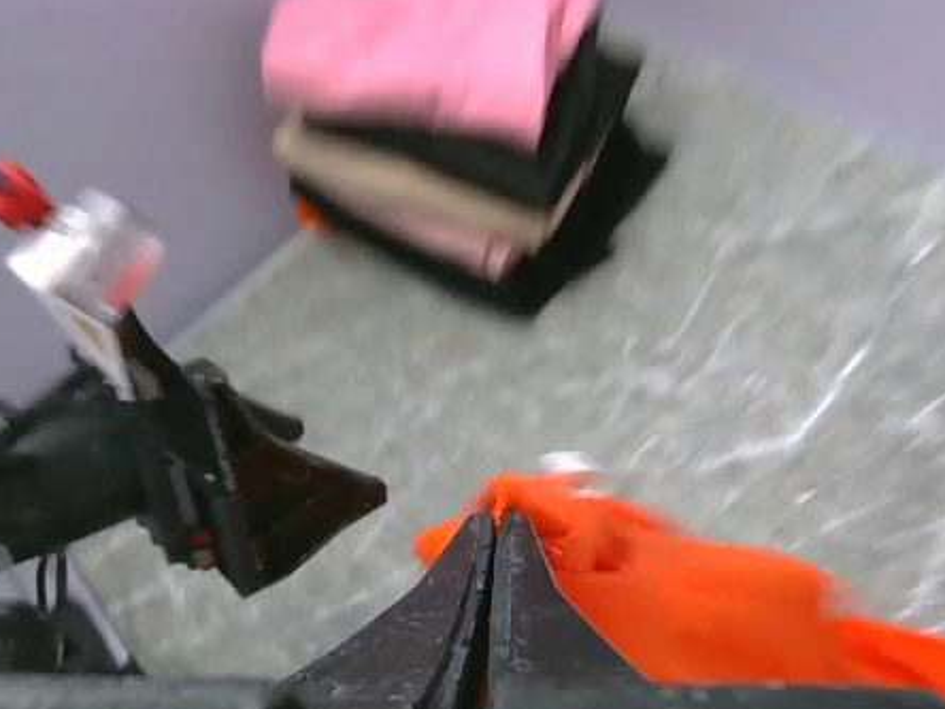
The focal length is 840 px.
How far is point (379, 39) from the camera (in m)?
0.63
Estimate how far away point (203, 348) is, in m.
0.76
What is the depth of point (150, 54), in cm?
64.2
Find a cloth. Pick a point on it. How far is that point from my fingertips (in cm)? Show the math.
Where the fingertips would meet: at (497, 534), depth ≈ 14.9 cm
Cloth: at (460, 45), depth ≈ 62.1 cm
Forward = object depth - fingertip depth = 62.1 - 14.9 = 47.2 cm
Right of the fingertips ≈ -4.4 cm
Down from the fingertips ≈ -30.4 cm
Total distance = sqrt(forward^2 + right^2 + down^2) = sqrt(47.2^2 + (-4.4)^2 + (-30.4)^2) = 56.3 cm
